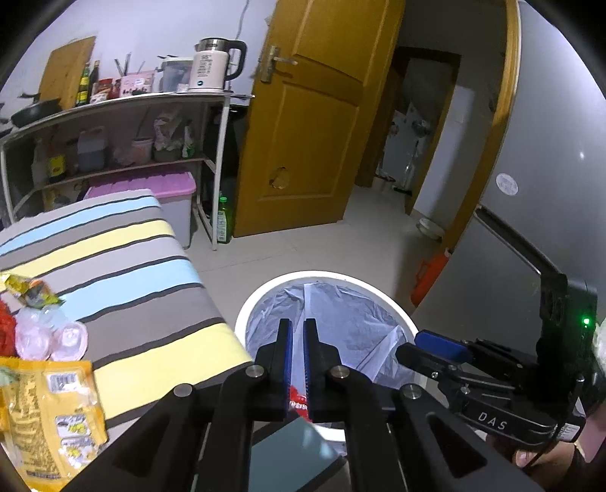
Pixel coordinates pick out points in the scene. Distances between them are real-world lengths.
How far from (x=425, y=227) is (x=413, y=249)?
0.471 m

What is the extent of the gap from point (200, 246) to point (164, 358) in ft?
3.382

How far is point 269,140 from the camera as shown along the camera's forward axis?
965 mm

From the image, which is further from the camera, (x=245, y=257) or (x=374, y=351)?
(x=245, y=257)

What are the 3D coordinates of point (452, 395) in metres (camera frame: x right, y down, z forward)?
(0.091, 0.078, 0.100)

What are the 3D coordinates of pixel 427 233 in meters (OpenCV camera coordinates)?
(1.193, -0.290, 1.951)

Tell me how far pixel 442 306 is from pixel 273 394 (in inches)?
25.62

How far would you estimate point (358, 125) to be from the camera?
1.193m

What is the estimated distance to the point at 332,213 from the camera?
1.563 metres

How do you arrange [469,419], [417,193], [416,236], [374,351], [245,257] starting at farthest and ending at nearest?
[417,193] > [416,236] > [245,257] > [374,351] > [469,419]

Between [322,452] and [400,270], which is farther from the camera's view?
[400,270]

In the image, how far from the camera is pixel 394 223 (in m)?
1.977

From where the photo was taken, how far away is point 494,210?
0.399m

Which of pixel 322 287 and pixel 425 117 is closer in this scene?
pixel 322 287

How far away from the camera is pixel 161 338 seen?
0.532ft

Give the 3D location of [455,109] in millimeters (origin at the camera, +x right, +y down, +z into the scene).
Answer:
(1527, -1531, 1519)

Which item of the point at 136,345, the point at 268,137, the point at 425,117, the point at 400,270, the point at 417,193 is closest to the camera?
the point at 136,345

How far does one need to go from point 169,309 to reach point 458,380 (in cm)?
23.6

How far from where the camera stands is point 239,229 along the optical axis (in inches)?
46.66

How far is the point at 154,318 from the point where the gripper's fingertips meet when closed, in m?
0.138

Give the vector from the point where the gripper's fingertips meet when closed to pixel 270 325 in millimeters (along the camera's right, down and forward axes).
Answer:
(-45, 58, 216)

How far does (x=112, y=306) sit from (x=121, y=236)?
0.127 m

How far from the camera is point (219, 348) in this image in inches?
6.78

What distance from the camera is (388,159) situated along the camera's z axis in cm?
278.6

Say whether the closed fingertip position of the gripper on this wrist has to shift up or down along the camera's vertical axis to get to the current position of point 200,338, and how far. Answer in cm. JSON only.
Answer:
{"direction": "down", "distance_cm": 2.7}

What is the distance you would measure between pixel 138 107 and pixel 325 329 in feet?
4.313

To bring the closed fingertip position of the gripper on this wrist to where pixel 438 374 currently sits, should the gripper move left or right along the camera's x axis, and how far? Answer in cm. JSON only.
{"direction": "right", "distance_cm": 9.4}
